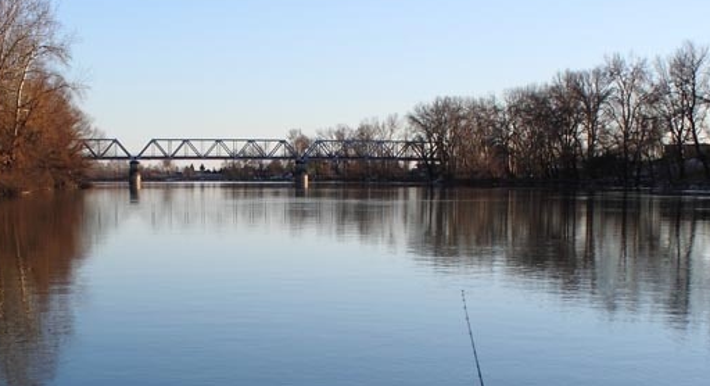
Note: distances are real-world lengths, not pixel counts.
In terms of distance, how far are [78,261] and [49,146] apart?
5993cm

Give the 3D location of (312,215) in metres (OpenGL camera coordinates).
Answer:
(-1.81, -0.98, -40.33)

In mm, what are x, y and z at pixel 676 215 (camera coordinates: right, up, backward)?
(12717, -957, -39002)

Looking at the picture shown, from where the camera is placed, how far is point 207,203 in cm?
5873

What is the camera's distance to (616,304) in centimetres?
1381

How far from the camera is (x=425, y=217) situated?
1523 inches

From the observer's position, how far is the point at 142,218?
39574 mm

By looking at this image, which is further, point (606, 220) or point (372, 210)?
point (372, 210)

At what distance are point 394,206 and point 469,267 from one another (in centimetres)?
3235

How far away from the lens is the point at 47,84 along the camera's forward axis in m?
70.9

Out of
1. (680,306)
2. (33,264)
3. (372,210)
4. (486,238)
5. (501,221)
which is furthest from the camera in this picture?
(372,210)

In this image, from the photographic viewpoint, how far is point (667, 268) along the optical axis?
61.1 ft

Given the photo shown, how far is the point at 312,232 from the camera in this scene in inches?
1157

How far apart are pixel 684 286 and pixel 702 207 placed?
34568mm

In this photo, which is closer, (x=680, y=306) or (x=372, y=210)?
(x=680, y=306)

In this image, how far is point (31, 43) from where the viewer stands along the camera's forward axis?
64410 millimetres

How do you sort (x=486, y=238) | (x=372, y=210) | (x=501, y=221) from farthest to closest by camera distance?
(x=372, y=210) > (x=501, y=221) > (x=486, y=238)

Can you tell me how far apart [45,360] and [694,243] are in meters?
19.1

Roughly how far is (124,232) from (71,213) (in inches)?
507

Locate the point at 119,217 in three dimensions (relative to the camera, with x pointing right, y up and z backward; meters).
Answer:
(-10.05, -1.04, -40.32)

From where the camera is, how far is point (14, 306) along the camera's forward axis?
1289 cm

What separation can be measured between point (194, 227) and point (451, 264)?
51.9 ft
